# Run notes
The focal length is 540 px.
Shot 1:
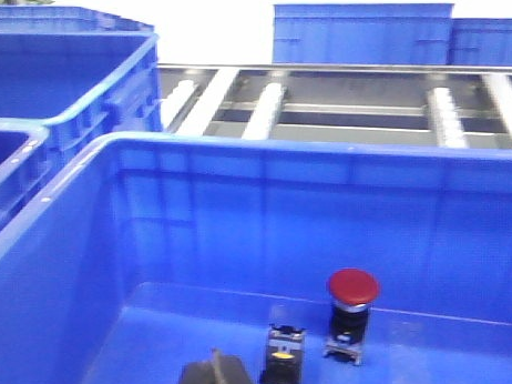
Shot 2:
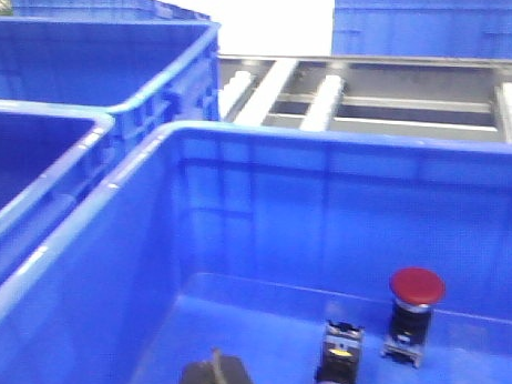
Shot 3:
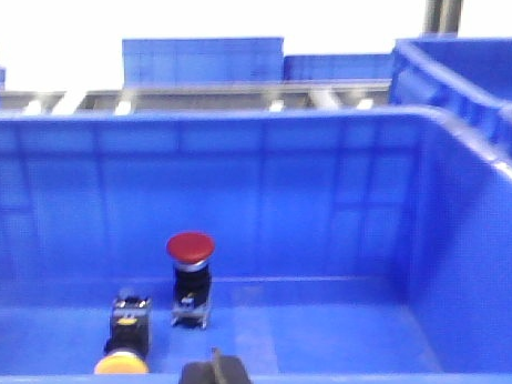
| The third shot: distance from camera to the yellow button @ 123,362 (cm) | 38.5 |
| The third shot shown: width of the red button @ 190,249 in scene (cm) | 3.8 |
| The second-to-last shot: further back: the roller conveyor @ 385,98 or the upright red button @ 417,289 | roller conveyor |
